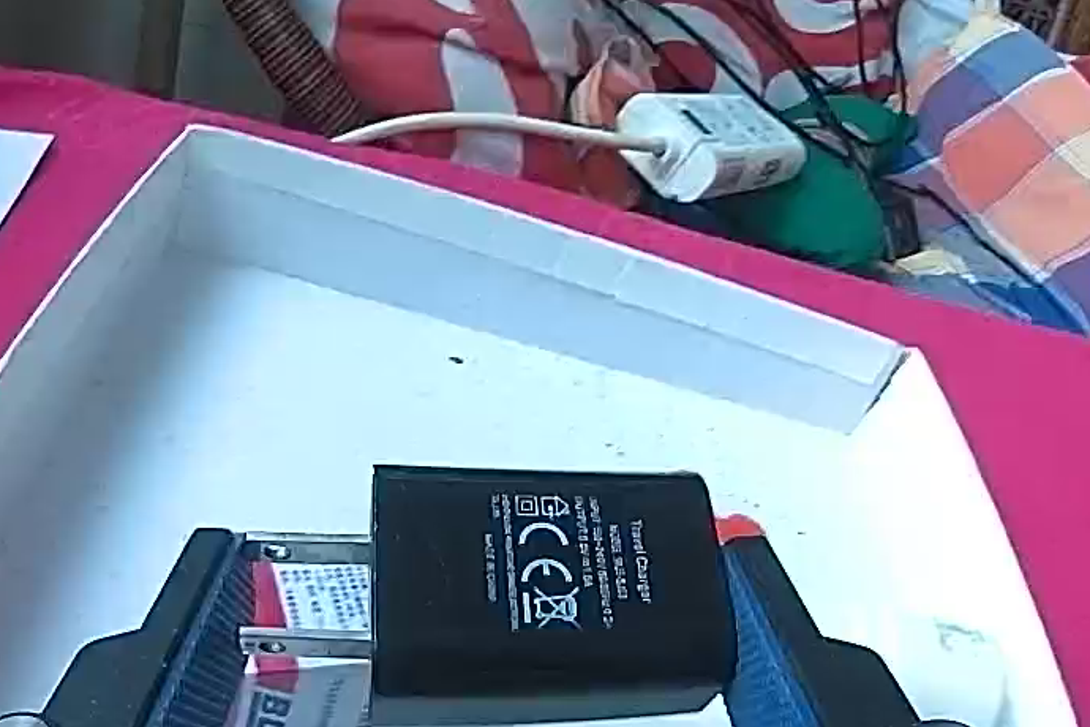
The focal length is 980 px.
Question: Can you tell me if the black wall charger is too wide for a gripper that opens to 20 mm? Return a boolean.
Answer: True

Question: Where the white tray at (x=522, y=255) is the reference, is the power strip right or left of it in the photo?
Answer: Right

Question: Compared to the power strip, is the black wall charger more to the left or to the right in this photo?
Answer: Left

